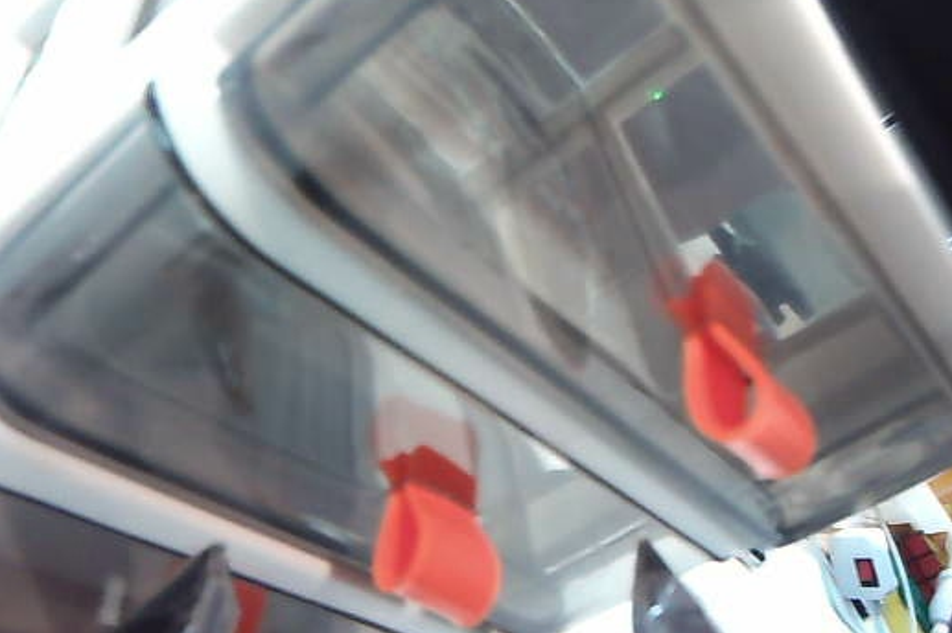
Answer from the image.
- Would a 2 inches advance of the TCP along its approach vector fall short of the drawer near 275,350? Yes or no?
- No
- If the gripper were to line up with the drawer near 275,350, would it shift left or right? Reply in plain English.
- I'm going with left.
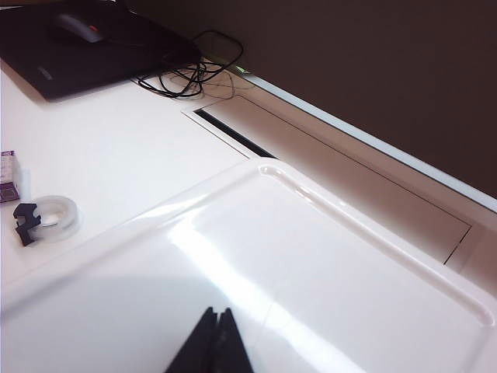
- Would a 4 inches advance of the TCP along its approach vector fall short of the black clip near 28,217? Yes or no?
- Yes
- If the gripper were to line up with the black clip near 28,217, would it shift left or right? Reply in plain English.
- I'm going with left.
